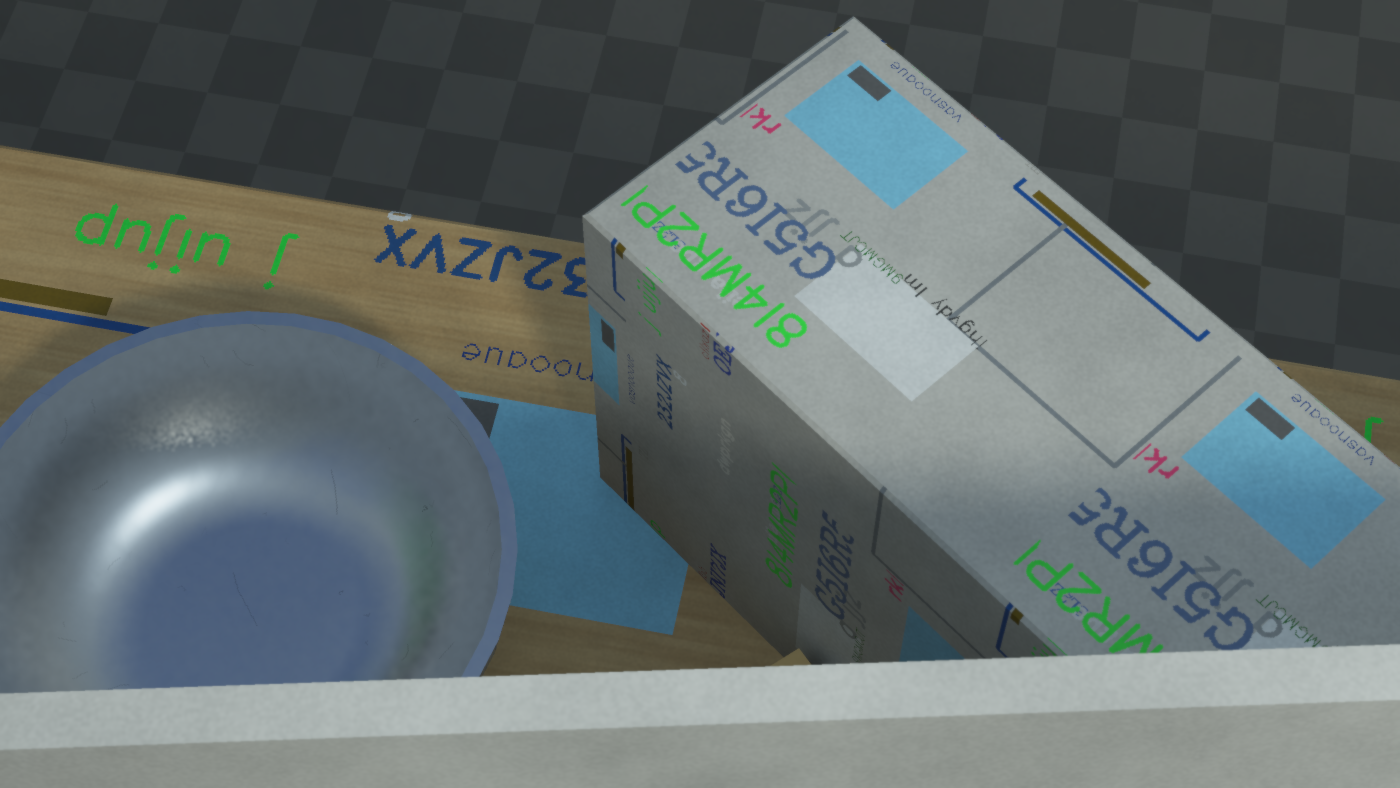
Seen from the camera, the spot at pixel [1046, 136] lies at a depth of sixty-two inches.
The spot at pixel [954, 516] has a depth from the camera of fifteen inches.
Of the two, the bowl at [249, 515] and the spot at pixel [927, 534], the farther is the bowl at [249, 515].
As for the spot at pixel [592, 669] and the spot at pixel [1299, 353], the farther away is the spot at pixel [1299, 353].
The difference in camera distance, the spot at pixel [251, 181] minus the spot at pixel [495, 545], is forty-three inches.
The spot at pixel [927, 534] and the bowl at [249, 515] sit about seven inches from each other.
